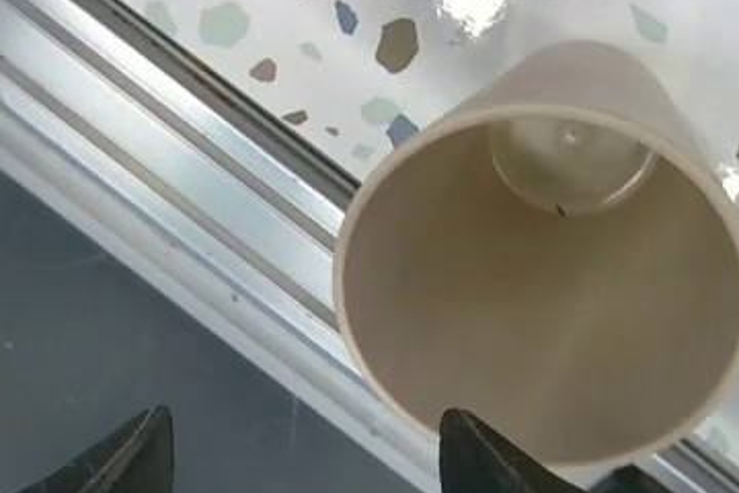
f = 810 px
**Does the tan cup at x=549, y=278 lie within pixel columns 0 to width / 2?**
no

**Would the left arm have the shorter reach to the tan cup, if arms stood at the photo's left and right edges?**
no

